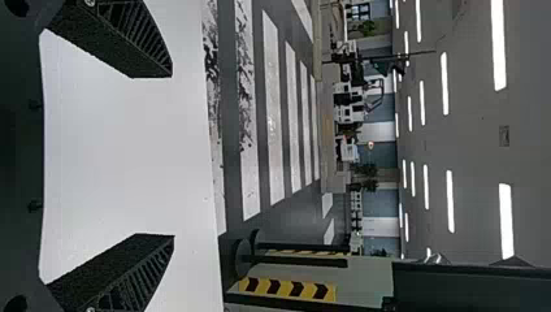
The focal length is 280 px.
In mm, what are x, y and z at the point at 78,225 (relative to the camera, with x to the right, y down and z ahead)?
(-240, 84, 333)

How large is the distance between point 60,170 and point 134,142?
4.39 inches

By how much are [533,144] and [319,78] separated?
421.9 cm

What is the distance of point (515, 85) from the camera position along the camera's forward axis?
10.271ft

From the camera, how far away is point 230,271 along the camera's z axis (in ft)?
7.313

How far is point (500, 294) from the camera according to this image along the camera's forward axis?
1243 mm

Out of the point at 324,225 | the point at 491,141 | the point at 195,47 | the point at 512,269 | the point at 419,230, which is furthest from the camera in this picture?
the point at 419,230

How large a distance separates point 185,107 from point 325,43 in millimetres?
6819

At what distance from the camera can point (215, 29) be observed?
7.096 ft

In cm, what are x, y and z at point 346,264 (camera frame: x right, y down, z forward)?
(49.5, 81.9, 209.6)

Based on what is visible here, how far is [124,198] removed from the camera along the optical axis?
1.295 feet

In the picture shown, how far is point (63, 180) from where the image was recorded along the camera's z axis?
320 mm

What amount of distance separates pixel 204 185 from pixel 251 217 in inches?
84.72

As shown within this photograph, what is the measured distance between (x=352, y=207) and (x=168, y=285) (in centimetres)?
1337.9

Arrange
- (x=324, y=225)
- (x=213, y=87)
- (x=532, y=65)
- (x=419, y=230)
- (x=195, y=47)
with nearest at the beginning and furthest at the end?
(x=195, y=47) → (x=213, y=87) → (x=532, y=65) → (x=324, y=225) → (x=419, y=230)

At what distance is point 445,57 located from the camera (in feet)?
18.687

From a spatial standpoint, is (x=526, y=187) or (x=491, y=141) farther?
(x=491, y=141)

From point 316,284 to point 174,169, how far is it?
2.021 metres

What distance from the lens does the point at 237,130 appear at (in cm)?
244.9

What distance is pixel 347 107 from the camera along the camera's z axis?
8.869 metres

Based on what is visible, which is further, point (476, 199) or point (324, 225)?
point (324, 225)

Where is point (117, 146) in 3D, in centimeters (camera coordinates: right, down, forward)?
(-22.6, -1.2, 39.0)
